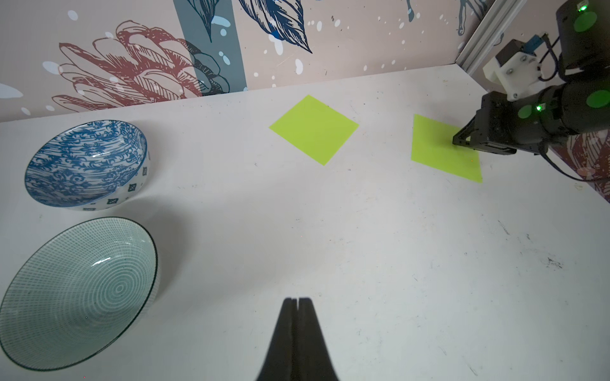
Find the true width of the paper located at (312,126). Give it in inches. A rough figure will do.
Close to 5 inches.

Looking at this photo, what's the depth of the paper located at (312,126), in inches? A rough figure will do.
About 15 inches from the camera.

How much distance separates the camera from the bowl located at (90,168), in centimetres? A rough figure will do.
Its depth is about 28 centimetres.

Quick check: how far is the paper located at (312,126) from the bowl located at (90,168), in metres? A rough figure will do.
Approximately 0.32 metres.

